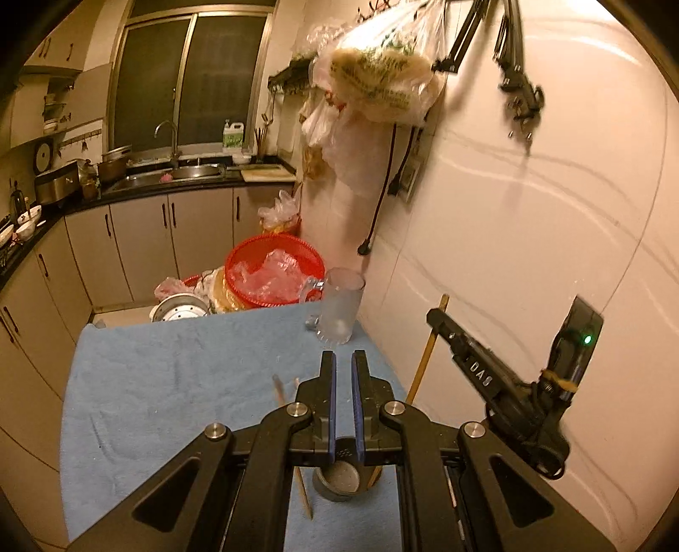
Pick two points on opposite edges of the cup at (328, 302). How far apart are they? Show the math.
Physical span ≈ 16.0 cm
Opposite edges: (318, 338), (338, 267)
Apparent span = √((338 − 318)² + (338 − 267)²) = 74 px
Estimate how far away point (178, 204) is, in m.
1.125
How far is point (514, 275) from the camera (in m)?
0.356
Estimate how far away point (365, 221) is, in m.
0.752
